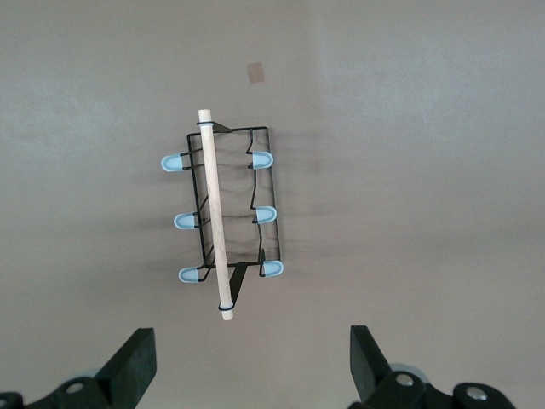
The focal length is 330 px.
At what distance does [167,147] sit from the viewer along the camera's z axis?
0.543m

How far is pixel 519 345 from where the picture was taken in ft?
1.952

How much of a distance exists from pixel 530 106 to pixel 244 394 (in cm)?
70.0

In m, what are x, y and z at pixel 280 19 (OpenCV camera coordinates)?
(0.008, -0.291, 0.506)

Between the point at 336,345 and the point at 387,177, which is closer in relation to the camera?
the point at 387,177

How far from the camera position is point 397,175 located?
0.545 meters

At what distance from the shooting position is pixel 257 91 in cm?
52.5

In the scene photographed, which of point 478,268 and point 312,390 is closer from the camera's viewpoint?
point 478,268

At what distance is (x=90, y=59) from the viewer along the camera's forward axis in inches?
20.47

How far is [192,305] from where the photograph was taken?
59.1 cm

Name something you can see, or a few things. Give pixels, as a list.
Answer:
- holder [226,213]

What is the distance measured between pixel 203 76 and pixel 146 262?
33.1 cm

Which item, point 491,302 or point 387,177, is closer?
point 387,177

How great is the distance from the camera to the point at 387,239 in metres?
0.565

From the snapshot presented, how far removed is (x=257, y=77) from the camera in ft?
1.711

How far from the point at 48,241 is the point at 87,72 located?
0.296 meters

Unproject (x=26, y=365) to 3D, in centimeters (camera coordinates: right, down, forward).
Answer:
(-46.8, 29.7, 61.7)

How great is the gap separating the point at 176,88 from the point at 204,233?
24.1 cm
